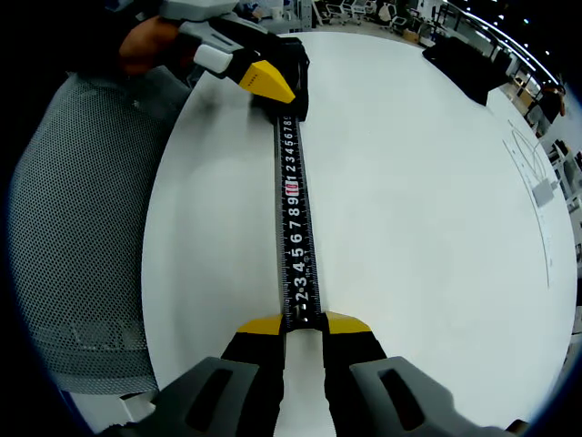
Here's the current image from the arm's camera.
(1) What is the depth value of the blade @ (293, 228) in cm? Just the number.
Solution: 13.4
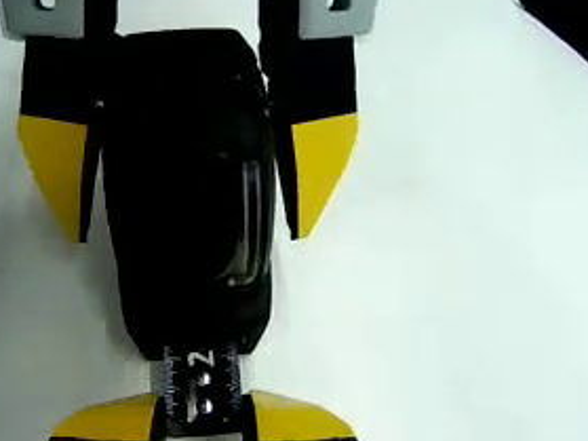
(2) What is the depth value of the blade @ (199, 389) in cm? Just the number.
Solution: 12.0
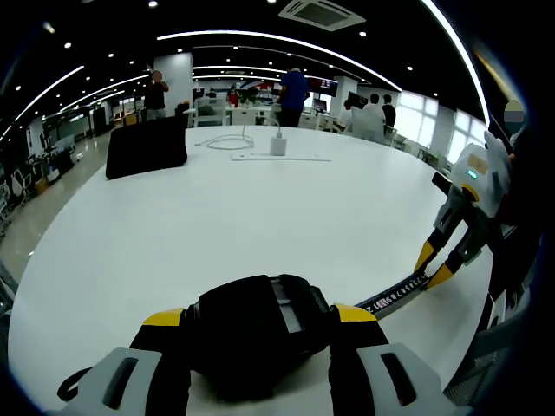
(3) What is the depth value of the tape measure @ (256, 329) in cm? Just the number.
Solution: 7.0
